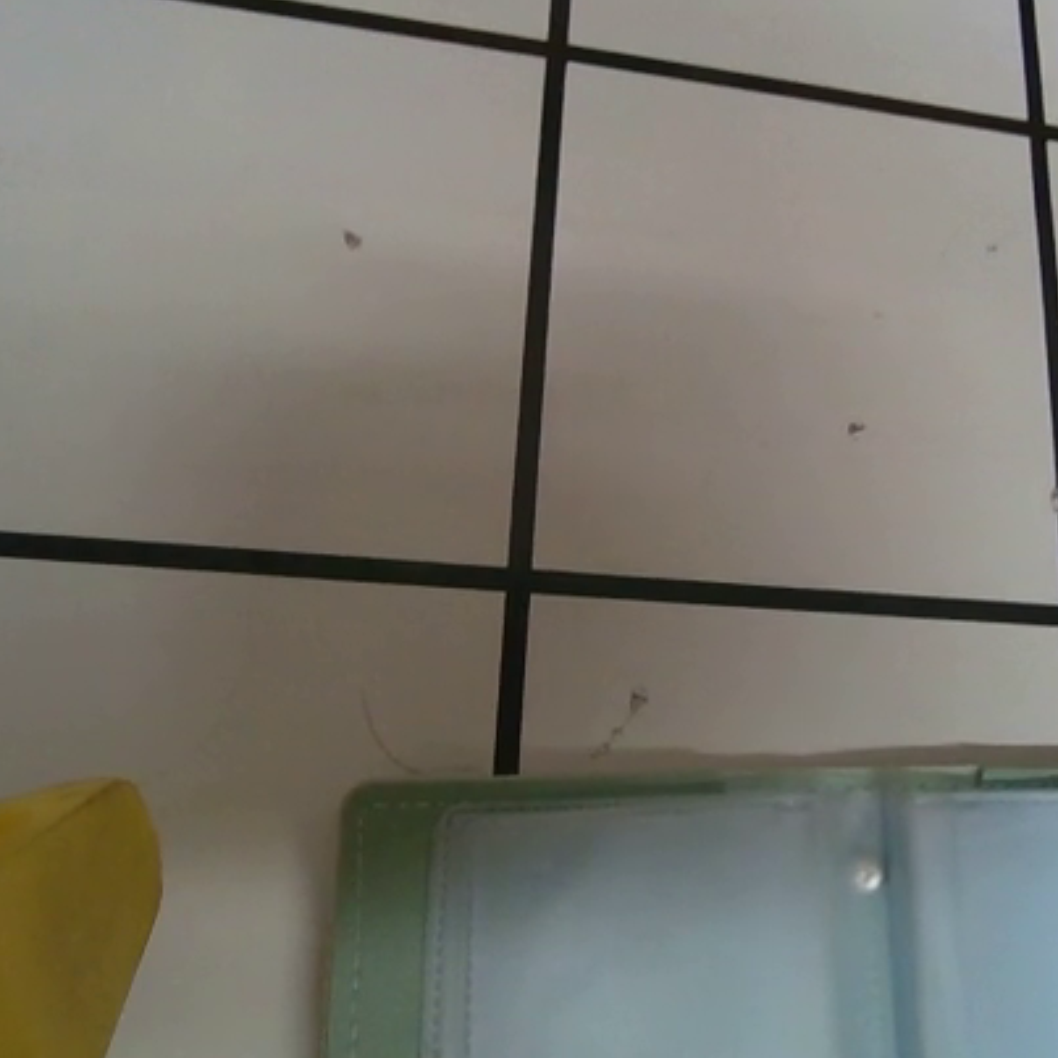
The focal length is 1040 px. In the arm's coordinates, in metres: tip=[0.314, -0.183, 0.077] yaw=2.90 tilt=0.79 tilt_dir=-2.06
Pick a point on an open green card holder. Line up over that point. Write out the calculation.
Open green card holder: pixel (605, 964)
Going straight down, the gripper lands at: (554, 809)
Gap right in the image ≈ 0.009 m
Gap up in the image ≈ -0.023 m
Image right, in the arm's axes = (cos(yaw), sin(yaw)) = (cos(2.90), sin(2.90)) = (-0.971, 0.239)
Image up, in the arm's axes = (-sin(yaw), cos(yaw)) = (-0.239, -0.971)
Move = gap right × image right + gap up × image up = 0.009 × (-0.971, 0.239) + (-0.023) × (-0.239, -0.971) = (-0.003, 0.024) m
Goal = tip + move = (0.314, -0.183) + (-0.003, 0.024) = (0.311, -0.159) m
Length of the move = √((-0.003)² + 0.024²) = 0.024 m
Already lined up (within 0.02 m)? 0.024 ≥ 0.02, so no
